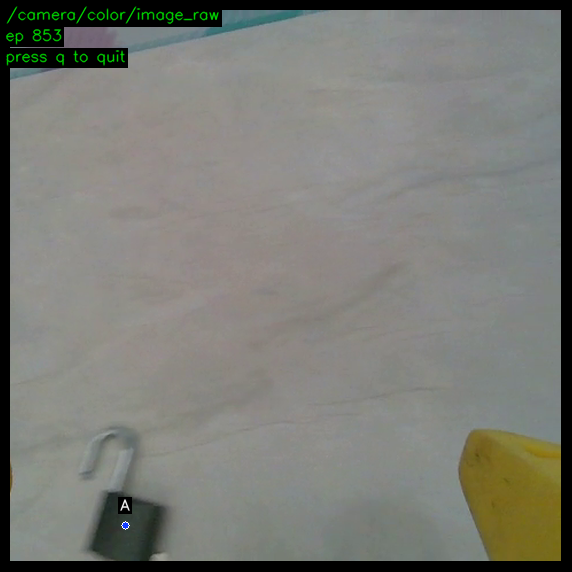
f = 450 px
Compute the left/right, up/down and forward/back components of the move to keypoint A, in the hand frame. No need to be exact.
Left: 50 millimeters / down: 126 millimeters / forward: 75 millimeters

